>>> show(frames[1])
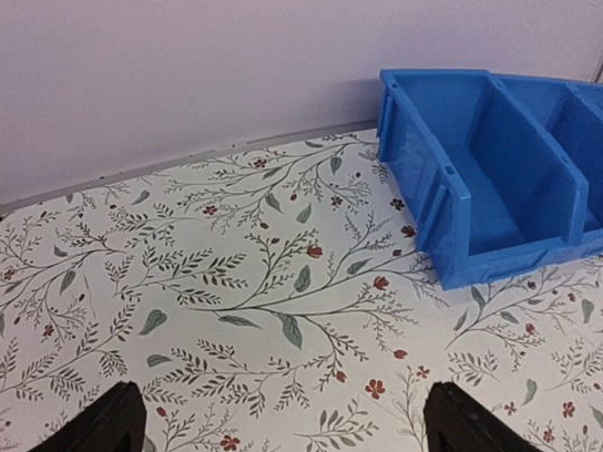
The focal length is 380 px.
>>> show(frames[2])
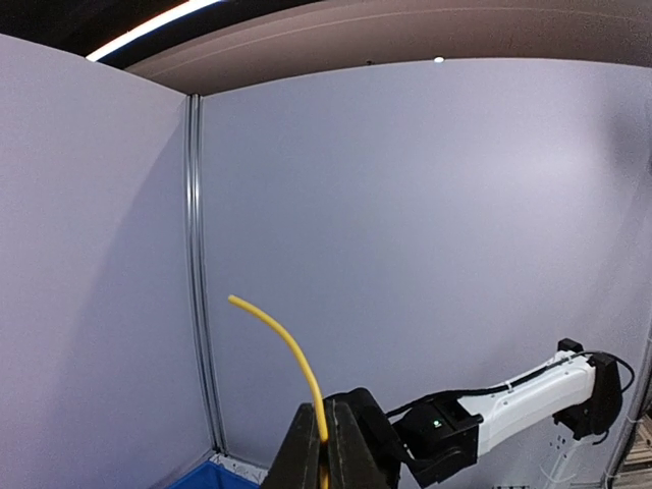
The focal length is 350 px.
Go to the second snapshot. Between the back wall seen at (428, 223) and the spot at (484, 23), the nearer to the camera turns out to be the back wall seen at (428, 223).
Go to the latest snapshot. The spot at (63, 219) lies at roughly 48cm from the camera.
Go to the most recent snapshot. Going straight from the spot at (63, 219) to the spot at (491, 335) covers 80cm.
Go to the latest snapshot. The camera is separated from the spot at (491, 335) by 59cm.
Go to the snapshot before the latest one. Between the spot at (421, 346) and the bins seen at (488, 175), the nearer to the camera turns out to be the spot at (421, 346).
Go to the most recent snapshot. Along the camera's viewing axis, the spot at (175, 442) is 70cm out.
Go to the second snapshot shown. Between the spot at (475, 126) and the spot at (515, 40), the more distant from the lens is the spot at (515, 40).
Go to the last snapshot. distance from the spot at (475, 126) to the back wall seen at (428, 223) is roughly 20cm
